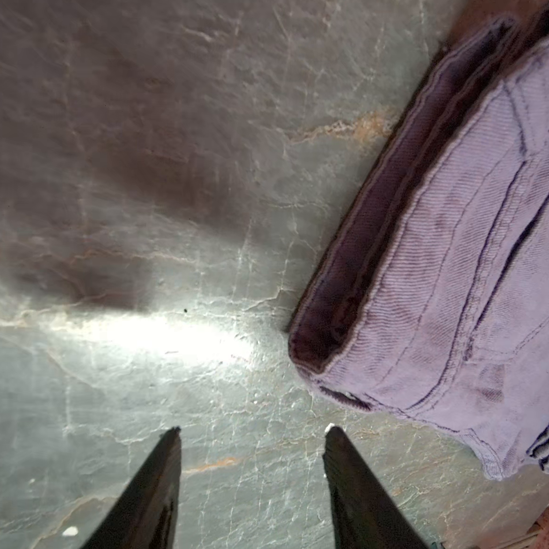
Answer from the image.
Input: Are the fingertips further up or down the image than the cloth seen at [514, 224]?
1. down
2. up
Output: 1. down
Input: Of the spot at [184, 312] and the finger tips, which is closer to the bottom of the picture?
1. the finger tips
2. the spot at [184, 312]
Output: 1. the finger tips
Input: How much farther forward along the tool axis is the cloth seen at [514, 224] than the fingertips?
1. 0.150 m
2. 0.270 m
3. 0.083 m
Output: 3. 0.083 m
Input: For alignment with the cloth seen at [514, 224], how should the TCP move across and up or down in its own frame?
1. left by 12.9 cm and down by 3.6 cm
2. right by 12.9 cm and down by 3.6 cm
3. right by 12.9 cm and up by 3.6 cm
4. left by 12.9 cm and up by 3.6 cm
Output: 3. right by 12.9 cm and up by 3.6 cm
